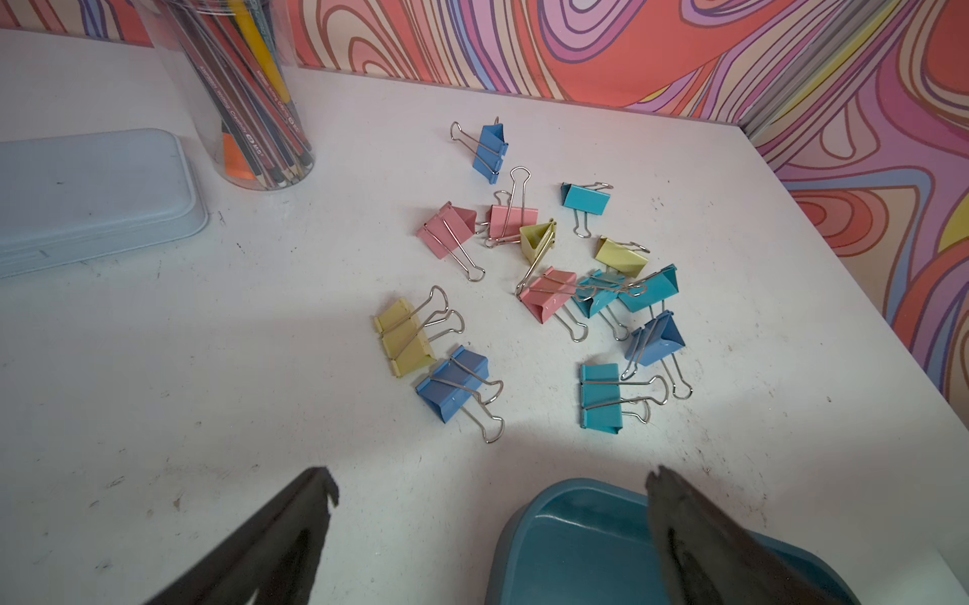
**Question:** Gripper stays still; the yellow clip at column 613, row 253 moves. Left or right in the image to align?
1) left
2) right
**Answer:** 1

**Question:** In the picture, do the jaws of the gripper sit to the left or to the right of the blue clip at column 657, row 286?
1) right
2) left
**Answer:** 2

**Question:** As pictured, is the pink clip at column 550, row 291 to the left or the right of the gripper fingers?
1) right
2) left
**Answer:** 1

